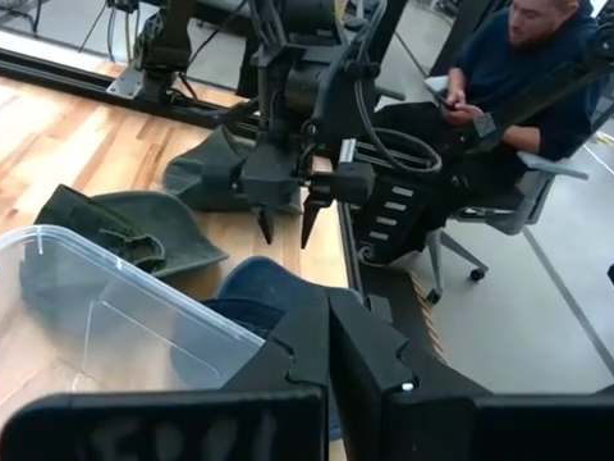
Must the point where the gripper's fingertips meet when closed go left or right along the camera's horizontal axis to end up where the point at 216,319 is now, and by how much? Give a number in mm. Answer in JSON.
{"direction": "left", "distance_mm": 72}

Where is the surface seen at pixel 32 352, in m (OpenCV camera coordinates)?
(-0.266, 0.118, 0.388)

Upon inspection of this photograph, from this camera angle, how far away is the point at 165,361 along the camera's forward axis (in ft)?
1.090

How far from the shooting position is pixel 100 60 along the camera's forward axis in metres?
0.886

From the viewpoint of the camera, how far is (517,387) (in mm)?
1625

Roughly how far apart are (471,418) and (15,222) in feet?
1.954

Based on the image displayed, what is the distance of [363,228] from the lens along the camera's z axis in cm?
95.2

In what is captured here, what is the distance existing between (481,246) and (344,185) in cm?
208.5

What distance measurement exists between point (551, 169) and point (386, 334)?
163.0 cm

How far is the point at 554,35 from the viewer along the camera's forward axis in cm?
130.8

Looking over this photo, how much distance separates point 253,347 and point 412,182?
0.670m

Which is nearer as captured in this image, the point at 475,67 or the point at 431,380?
the point at 431,380

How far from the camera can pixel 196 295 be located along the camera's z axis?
500mm

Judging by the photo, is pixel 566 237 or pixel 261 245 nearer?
pixel 261 245

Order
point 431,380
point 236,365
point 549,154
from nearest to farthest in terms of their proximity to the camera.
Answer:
point 431,380 → point 236,365 → point 549,154

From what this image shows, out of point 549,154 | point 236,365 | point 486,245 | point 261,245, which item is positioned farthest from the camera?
point 486,245

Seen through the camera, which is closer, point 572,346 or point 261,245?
point 261,245

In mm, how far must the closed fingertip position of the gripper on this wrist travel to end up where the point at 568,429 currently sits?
74

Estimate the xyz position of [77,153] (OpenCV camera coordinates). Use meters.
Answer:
(-0.361, -0.122, 0.637)

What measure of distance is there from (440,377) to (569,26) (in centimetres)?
156.9

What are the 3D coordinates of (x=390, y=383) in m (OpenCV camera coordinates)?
(0.012, 0.023, 0.062)

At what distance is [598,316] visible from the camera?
2.140 m

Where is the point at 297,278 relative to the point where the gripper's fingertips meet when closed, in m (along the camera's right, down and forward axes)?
(-0.020, 0.044, 0.449)

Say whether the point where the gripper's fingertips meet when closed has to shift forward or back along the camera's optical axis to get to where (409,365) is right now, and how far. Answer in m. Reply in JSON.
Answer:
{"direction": "back", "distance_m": 0.043}

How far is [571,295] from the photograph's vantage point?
7.254 ft

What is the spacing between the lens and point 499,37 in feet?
4.879

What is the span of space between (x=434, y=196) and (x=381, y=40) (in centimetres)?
37.4
